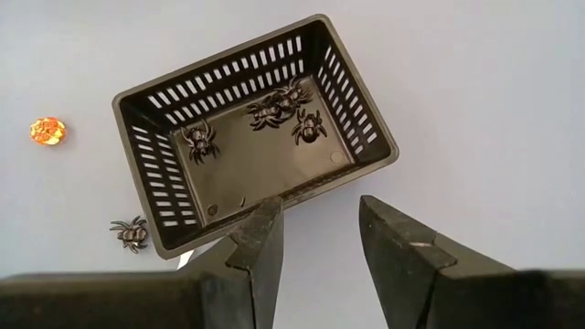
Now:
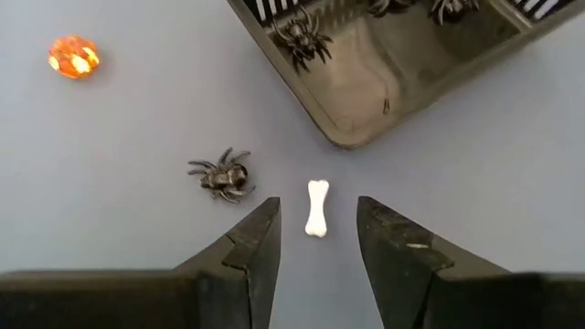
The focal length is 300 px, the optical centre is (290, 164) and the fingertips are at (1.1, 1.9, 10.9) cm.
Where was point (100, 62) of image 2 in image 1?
[65, 136]
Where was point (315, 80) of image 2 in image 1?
[205, 171]
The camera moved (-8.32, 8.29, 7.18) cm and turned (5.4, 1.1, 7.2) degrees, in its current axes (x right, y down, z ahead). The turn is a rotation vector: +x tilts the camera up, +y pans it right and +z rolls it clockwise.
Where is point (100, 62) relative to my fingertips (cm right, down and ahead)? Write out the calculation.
Same point in image 1: (65, 136)
Lens distortion: small
Corrected for the turn = (65, 136) rotated by (-5.4, -1.1, -7.2) degrees = (56, 193)
Disparity in y = 193 - 62 = 131 px
Pixels from centre = 193 - 164 = 29 px
Depth = (focal length × move down - pixels from centre × move ahead) / disparity = (300 × 8.29 - 29 × 7.18) / 131 = (2487 - 208.22) / 131 = 2278.78 / 131 = 17.4 cm
Right of the camera ≈ -11.2 cm
Down from the camera ≈ -6.0 cm
From the fingertips = (right, down, depth) - fingertips = (-11.2, -6.0, 17.4) - (1.1, 1.9, 10.9) = (-12.3, -7.9, 6.5) cm
If I closed now, would that point be between the fingertips? no
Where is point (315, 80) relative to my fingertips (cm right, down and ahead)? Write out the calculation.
Same point in image 1: (205, 171)
Lens distortion: small
Corrected for the turn = (205, 171) rotated by (-5.4, -1.1, -7.2) degrees = (201, 211)
Disparity in y = 211 - 80 = 131 px
Pixels from centre = 211 - 164 = 47 px
Depth = (focal length × move down - pixels from centre × move ahead) / disparity = (300 × 8.29 - 47 × 7.18) / 131 = (2487 - 337.46) / 131 = 2149.54 / 131 = 16.4 cm
Right of the camera = (x - centre x) × depth / focal length = (315 - 290) × 16.4 / 300 = 1.4 cm
Down from the camera = (y - centre y) × depth / focal length = (80 - 164) × 16.4 / 300 = -4.6 cm
From the fingertips = (right, down, depth) - fingertips = (1.4, -4.6, 16.4) - (1.1, 1.9, 10.9) = (0.3, -6.5, 5.5) cm
If I closed now, would that point be between the fingertips? no
